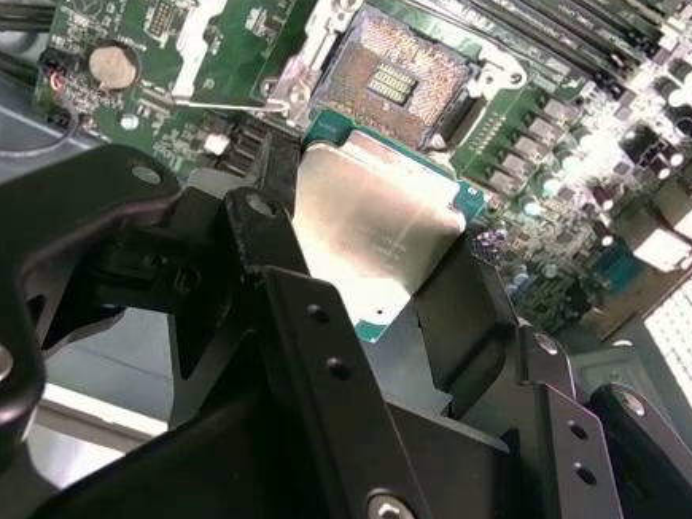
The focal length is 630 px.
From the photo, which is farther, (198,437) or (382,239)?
(382,239)

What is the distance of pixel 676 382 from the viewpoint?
0.285m

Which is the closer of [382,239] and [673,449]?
[673,449]

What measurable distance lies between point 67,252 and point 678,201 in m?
0.290

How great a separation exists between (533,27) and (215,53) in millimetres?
137

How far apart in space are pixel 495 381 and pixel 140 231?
0.068 metres

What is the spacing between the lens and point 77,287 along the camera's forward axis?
9.9 centimetres

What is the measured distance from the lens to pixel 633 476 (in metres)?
0.105

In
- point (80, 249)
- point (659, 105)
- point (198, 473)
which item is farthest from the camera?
point (659, 105)

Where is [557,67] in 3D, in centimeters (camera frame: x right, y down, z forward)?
(9.3, -8.4, 27.7)

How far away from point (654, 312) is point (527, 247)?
2.69 inches

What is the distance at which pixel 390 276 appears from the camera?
15.4 cm

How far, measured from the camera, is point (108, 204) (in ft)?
0.303

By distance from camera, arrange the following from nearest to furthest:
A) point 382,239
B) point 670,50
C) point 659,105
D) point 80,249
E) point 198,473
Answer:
point 198,473
point 80,249
point 382,239
point 670,50
point 659,105

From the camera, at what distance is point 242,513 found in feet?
0.216

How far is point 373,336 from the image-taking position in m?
0.164

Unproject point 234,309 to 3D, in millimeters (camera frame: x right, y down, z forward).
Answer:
(-17, 8, 96)

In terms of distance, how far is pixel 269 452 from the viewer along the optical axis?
0.074m

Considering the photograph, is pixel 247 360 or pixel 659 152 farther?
pixel 659 152

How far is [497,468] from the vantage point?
0.091 meters

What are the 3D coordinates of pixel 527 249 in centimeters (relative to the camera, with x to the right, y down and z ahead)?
(9.5, -0.5, 33.5)

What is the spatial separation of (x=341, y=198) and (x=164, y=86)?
0.573ft

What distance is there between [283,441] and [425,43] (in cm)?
22.9
